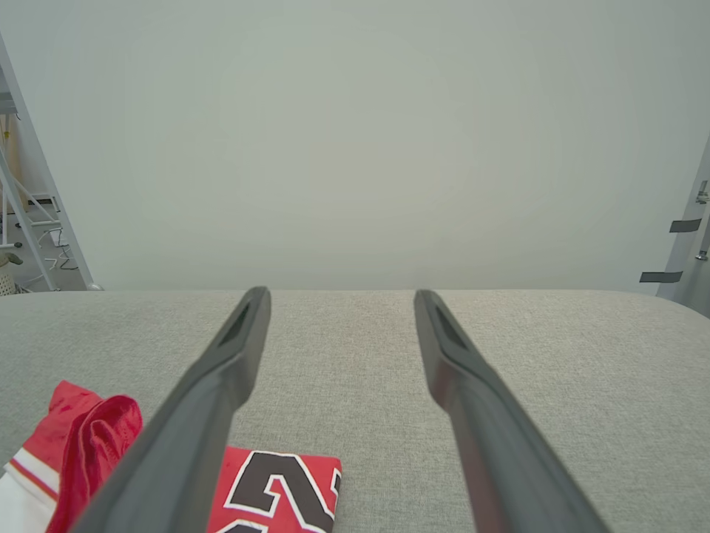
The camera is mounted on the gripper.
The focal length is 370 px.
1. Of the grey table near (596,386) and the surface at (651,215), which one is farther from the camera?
the surface at (651,215)
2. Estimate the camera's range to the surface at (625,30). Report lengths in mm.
505 mm
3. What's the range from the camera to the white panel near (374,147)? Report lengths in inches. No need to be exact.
24 in
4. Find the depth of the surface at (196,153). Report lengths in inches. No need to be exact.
26 in
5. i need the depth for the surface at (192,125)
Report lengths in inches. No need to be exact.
25 in
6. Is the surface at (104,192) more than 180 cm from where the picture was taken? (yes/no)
no
